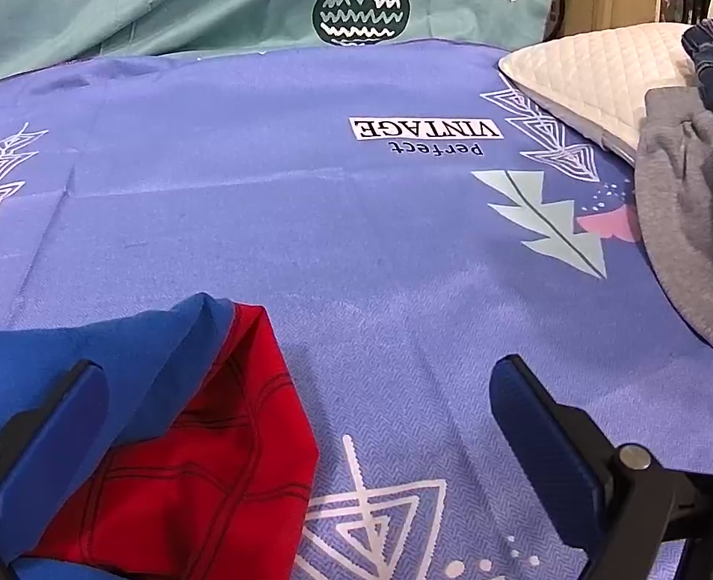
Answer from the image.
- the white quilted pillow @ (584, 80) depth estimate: 444 mm
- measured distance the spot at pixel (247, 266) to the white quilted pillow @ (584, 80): 431 mm
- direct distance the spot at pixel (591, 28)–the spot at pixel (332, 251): 784 mm
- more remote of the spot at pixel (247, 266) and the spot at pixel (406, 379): the spot at pixel (247, 266)
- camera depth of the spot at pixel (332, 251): 309 mm
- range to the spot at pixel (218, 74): 473 mm
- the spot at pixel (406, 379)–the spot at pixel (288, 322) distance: 73 mm
